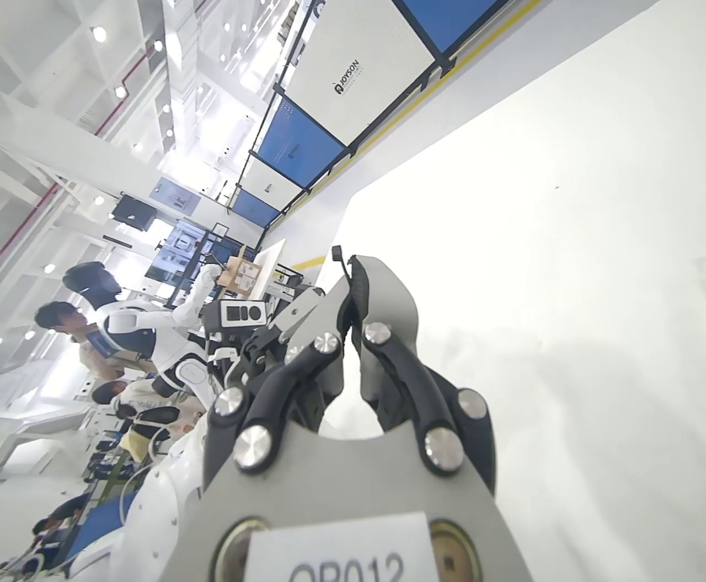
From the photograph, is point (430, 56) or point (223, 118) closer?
point (430, 56)

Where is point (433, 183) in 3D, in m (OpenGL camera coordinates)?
(0.145, 0.177, -0.465)

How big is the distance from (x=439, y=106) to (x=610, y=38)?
1868 mm

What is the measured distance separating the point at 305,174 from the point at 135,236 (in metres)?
3.623

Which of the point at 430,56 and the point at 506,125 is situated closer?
the point at 506,125

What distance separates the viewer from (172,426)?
2330 millimetres

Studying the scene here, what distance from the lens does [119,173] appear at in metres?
4.108

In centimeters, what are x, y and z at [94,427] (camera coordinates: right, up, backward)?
(-381.8, -218.6, -352.0)

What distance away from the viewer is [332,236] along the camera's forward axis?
2.532 m

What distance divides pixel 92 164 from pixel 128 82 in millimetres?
1559

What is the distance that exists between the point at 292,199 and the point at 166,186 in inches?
94.86

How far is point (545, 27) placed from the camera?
131.4 centimetres

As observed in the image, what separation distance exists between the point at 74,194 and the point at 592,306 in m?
6.472

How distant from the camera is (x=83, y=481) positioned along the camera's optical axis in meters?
3.238

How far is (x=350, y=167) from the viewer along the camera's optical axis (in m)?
2.873

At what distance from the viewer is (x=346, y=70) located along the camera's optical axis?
89.01 inches

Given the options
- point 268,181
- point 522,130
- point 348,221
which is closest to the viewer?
point 522,130

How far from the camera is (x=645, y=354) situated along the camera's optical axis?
17.4 cm

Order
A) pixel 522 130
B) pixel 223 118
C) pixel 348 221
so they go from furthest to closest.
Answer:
pixel 223 118
pixel 348 221
pixel 522 130

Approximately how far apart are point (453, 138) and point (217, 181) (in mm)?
5600

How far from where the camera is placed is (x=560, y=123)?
1.009ft

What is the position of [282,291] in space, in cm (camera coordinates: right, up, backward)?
(-49.4, -9.3, -168.7)
